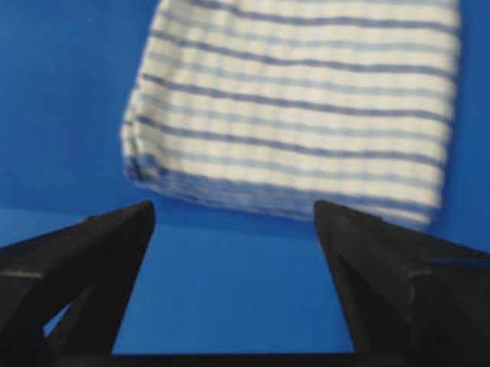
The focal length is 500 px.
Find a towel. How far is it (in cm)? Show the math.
Pixel: (271, 107)
Endpoints: (133, 89), (452, 115)
Size in the image = √((452 - 133)² + (115 - 89)²) = 320 px
Real size ≈ 18.3 cm
Depth = focal length · real size / size in the image = 500 · 18.3 / 320 = 28.6 cm
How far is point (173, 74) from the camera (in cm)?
29.1
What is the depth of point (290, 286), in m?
0.275
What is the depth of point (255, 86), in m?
0.294
